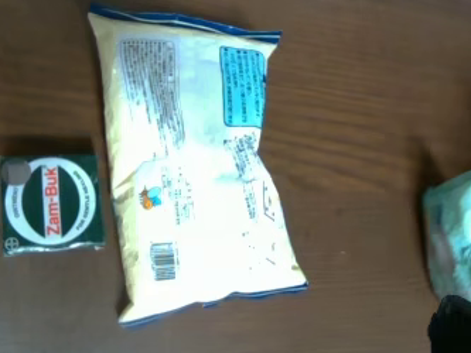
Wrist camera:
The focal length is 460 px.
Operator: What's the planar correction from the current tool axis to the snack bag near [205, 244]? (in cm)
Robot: Left: 0.1 centimetres; down: 11.2 centimetres.
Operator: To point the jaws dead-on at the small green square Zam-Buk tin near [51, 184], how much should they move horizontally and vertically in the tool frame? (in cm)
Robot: Left: 10.0 centimetres; down: 7.0 centimetres.
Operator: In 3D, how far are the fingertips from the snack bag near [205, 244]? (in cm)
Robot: About 21.1 centimetres.
